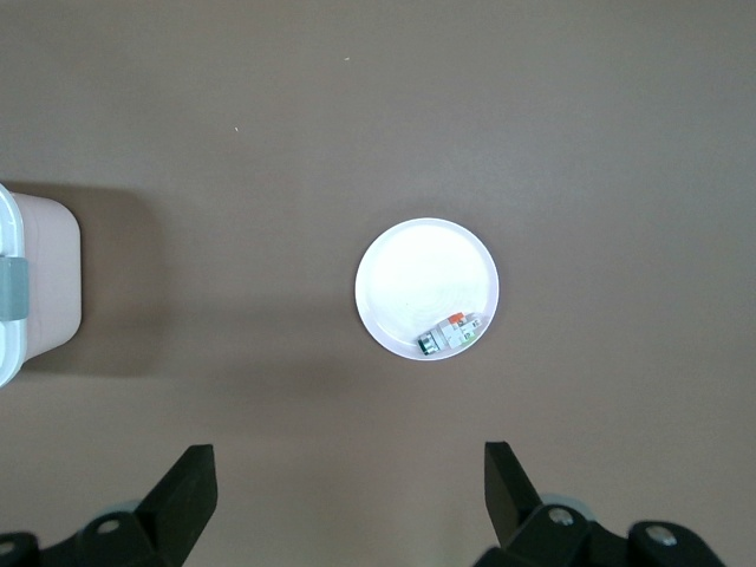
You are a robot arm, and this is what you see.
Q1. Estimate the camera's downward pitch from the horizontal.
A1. 84°

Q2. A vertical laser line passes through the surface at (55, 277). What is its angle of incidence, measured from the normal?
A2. 79°

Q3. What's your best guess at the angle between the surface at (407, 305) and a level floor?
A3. 0°

